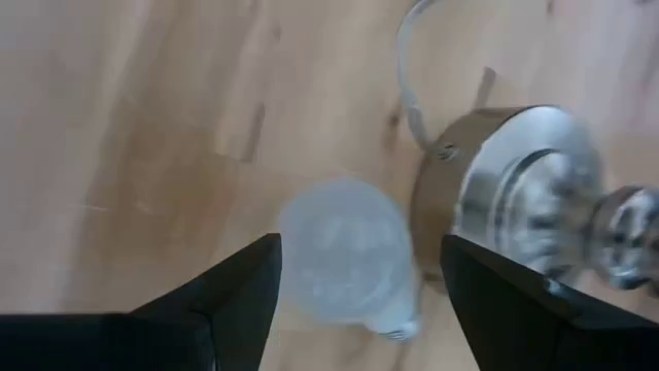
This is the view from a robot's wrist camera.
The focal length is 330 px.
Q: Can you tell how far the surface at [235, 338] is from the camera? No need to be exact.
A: The surface at [235, 338] sits about 0.07 m away.
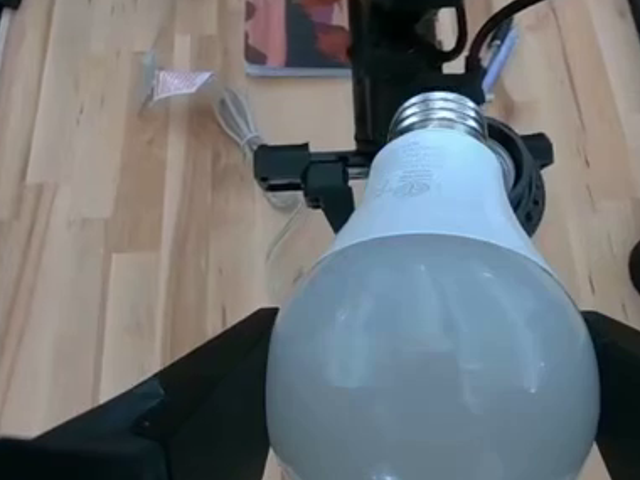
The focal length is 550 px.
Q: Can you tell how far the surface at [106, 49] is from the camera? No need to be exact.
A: The surface at [106, 49] sits about 0.61 m away.
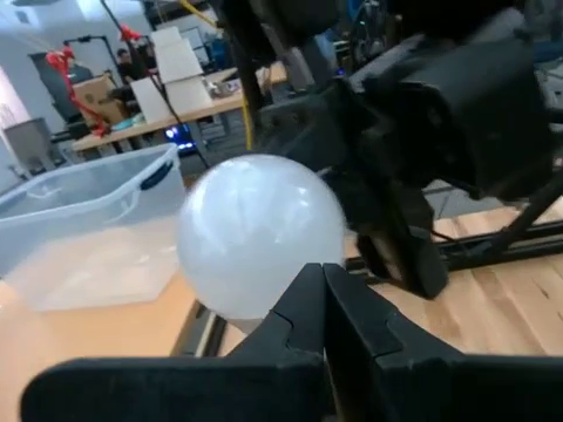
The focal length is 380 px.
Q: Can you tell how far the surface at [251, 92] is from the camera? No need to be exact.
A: The surface at [251, 92] sits about 1.03 m away.
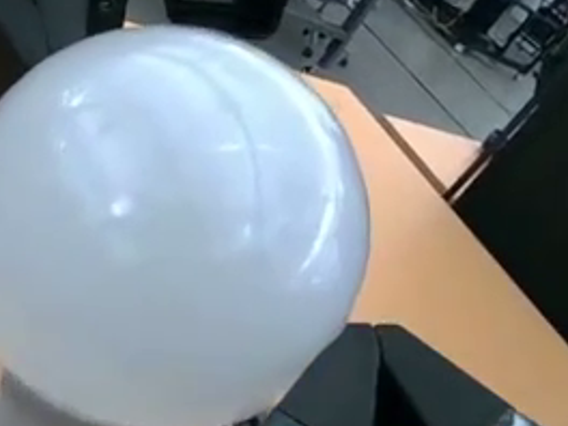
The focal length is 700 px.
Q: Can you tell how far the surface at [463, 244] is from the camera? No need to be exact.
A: The surface at [463, 244] sits about 1.26 m away.
